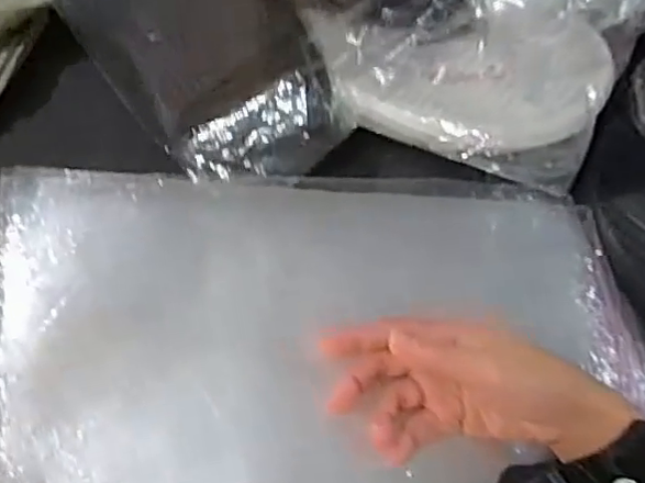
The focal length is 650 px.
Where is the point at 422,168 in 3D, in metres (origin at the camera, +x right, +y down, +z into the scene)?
(0.059, -0.045, 0.444)

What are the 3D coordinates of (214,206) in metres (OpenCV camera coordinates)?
(-0.069, -0.021, 0.404)

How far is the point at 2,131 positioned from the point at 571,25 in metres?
0.352

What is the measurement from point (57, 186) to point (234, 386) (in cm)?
15.9

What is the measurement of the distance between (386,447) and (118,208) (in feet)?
0.686

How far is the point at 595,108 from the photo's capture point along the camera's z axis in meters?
0.391

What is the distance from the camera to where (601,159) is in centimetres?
46.9

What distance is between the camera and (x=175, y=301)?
381 millimetres

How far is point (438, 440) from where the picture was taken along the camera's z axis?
1.286 ft

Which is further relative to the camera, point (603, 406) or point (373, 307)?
point (373, 307)

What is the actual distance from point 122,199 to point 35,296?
0.078 metres

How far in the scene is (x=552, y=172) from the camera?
14.51 inches

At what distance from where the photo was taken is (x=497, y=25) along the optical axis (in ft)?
1.271

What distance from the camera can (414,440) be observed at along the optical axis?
387 millimetres

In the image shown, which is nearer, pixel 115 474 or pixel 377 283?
pixel 115 474

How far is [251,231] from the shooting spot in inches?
16.24

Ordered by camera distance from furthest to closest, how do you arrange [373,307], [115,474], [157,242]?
[373,307] > [157,242] > [115,474]

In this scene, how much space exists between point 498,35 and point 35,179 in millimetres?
268

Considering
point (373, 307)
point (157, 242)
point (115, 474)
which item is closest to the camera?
point (115, 474)

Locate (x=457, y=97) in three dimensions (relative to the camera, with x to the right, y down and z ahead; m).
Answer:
(0.071, -0.079, 0.398)

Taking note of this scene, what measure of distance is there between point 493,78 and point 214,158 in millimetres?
163

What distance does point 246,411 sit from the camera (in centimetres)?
37.8

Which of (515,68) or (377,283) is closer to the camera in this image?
(515,68)
